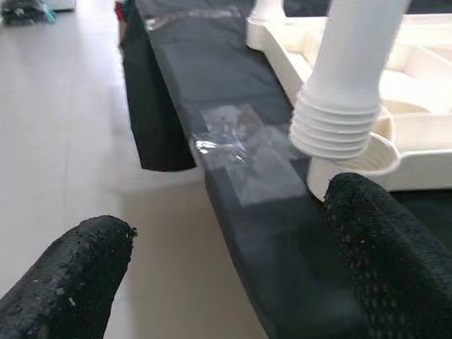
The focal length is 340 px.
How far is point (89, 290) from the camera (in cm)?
7.2
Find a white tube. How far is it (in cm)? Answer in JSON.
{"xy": [338, 98], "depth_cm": 19.1}
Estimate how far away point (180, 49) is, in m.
0.496
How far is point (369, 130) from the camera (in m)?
0.204
